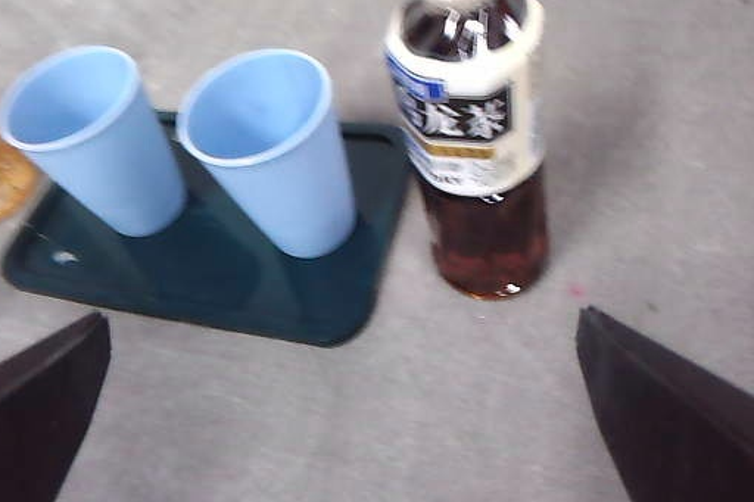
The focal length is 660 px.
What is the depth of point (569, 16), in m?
0.49
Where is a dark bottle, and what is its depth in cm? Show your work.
Pixel: (471, 100)
Opposite edges: (398, 103), (533, 101)
Span in pixels = sqrt((533 - 398)^2 + (103 - 101)^2) = 135 px
Actual span: about 5.3 cm
Distance from the camera = focal length * actual span / span in pixels = 660 * 5.3 / 135 = 25.9 cm
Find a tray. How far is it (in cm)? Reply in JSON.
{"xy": [206, 262], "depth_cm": 42.2}
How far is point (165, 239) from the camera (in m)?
0.44
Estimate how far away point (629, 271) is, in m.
0.36
